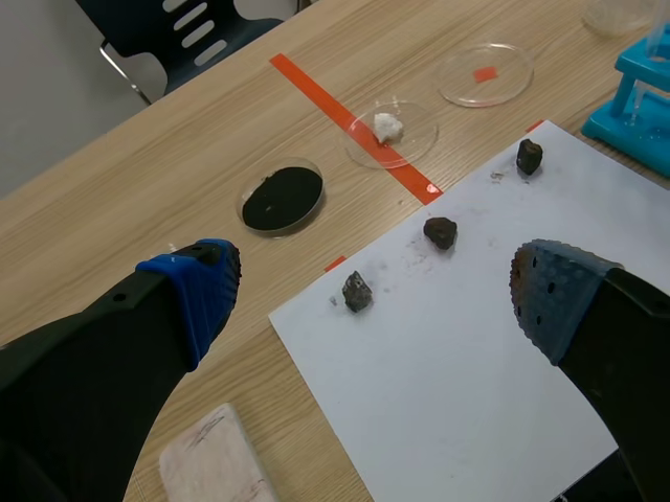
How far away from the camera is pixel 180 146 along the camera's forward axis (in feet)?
1.605

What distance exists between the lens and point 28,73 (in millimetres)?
894

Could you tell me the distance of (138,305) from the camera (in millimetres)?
79

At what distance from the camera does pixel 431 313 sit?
30.3 cm

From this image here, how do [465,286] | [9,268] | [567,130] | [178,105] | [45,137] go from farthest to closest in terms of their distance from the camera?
[45,137], [178,105], [9,268], [567,130], [465,286]

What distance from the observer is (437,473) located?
25.0cm

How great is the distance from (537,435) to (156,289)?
9.73 inches

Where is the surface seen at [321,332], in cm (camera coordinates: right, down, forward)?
(-1.3, 5.6, 31.7)

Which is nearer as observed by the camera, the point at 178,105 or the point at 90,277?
the point at 90,277

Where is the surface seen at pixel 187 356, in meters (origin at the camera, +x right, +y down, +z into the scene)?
(-0.036, 0.023, 0.099)

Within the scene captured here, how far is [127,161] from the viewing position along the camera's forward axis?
503 millimetres

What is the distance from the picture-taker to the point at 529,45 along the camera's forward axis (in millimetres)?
423

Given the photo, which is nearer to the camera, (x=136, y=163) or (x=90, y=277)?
(x=90, y=277)

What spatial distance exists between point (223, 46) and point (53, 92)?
47.8 centimetres

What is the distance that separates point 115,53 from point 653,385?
3.907 ft

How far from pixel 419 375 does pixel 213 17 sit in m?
1.223

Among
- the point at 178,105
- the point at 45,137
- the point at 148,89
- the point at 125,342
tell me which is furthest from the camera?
the point at 148,89

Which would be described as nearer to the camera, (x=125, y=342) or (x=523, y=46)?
(x=125, y=342)

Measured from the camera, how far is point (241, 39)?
1.197m

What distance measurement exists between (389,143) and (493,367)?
9.13 inches

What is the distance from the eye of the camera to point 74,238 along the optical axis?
17.80 inches

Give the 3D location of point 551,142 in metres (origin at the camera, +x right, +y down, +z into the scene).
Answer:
(0.183, -0.100, 0.352)

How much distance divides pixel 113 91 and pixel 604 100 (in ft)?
3.635
